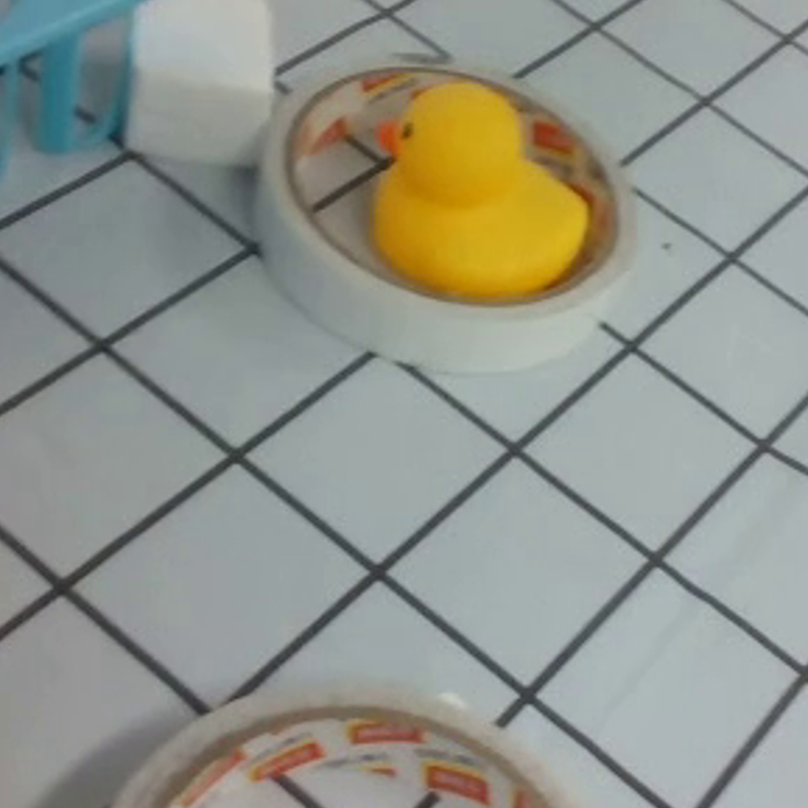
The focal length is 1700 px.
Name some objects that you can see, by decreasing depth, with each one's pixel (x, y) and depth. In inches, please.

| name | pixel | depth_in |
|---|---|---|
| yellow rubber duck | [462, 208] | 16.0 |
| white tape roll | [325, 264] | 15.5 |

